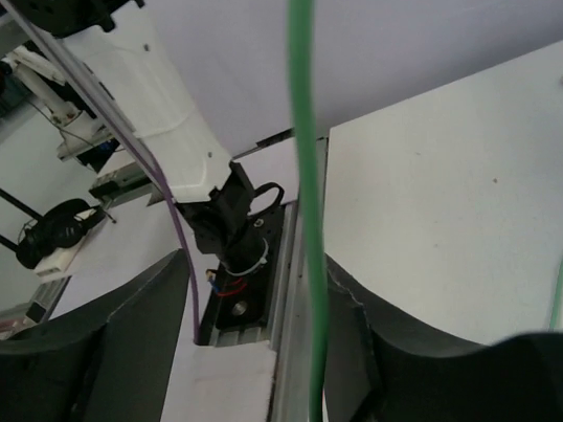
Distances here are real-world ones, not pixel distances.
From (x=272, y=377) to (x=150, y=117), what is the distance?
0.280m

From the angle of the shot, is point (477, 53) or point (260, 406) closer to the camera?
point (260, 406)

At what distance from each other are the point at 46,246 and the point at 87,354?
906 mm

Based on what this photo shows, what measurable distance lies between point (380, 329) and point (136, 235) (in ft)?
2.552

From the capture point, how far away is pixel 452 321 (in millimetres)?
365

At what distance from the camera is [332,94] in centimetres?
72.1

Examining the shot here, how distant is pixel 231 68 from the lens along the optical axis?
709 mm

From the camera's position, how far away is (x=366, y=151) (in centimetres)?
62.3

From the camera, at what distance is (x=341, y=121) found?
754 millimetres

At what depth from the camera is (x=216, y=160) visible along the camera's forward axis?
0.433m

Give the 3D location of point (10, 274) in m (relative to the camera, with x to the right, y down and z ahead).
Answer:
(-1.531, 0.361, 2.236)

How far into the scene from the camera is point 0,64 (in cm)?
113.7

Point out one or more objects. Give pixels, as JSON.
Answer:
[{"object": "thin pale-green cable", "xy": [303, 148]}]

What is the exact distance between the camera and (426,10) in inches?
24.17

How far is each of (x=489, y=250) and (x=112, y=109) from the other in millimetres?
609

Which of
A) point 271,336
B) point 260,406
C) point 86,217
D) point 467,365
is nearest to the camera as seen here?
point 467,365

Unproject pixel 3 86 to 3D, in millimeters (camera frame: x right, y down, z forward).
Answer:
(-832, -373, 1188)

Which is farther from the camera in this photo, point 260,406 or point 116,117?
point 116,117
